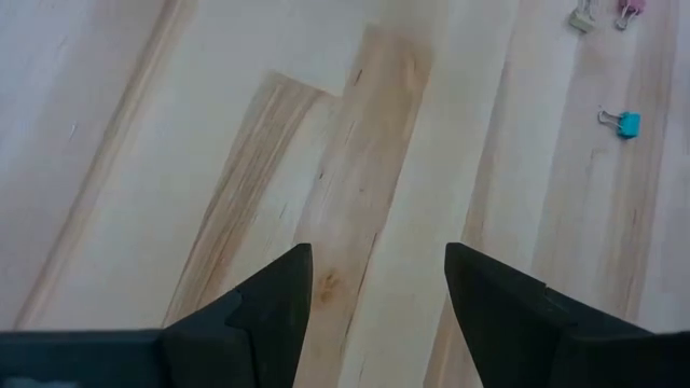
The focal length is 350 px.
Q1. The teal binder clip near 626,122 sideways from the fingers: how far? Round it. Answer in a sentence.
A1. The lateral shift required before the jaws line up with the teal binder clip near 626,122 is 7 in to the right.

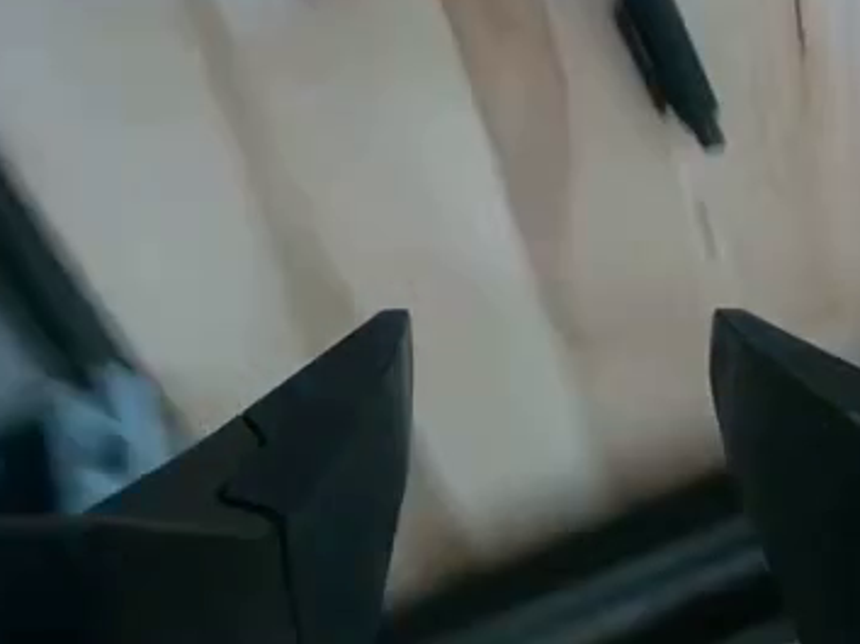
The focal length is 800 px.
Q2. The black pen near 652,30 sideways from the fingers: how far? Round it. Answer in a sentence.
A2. The lateral shift required before the jaws line up with the black pen near 652,30 is 1 in to the right.

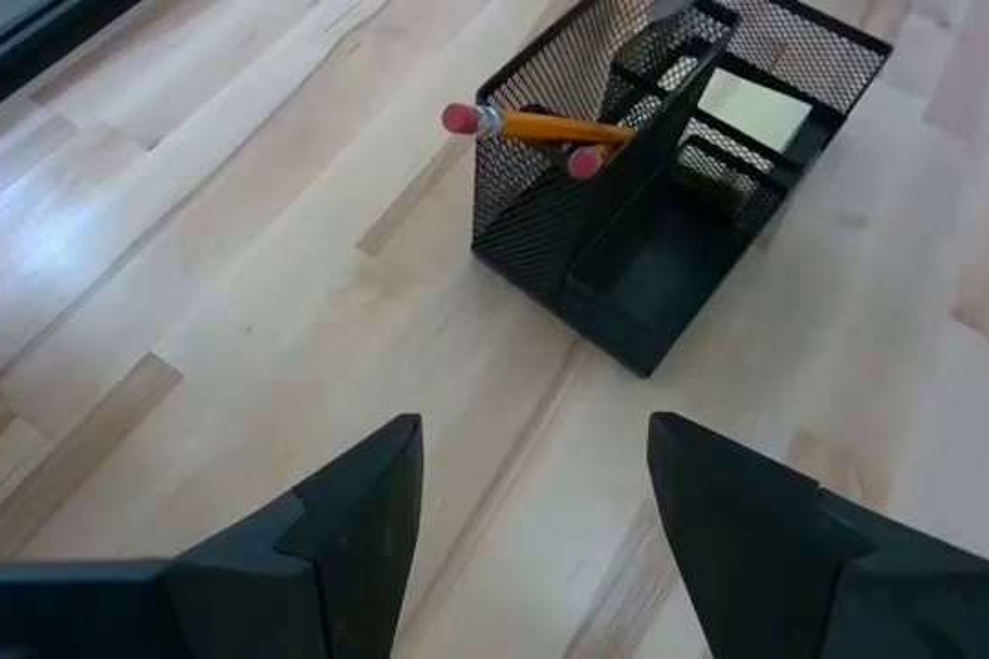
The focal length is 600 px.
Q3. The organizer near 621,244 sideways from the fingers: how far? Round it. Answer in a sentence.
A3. The lateral shift required before the jaws line up with the organizer near 621,244 is 2 in to the right.

